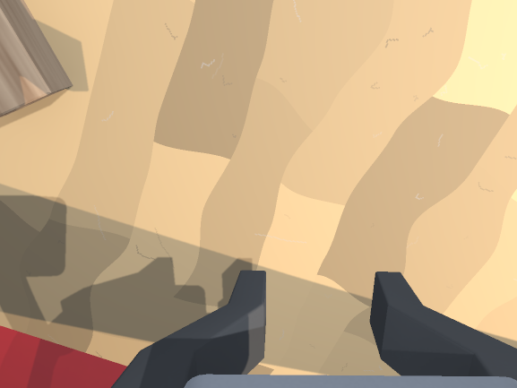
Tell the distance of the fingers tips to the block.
183 mm.
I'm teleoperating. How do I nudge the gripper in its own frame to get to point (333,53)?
15 mm right / 68 mm up / 126 mm forward.
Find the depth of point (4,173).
258 mm.
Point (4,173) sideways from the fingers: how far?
172 mm left.
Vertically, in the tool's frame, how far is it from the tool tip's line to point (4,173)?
4 mm up.
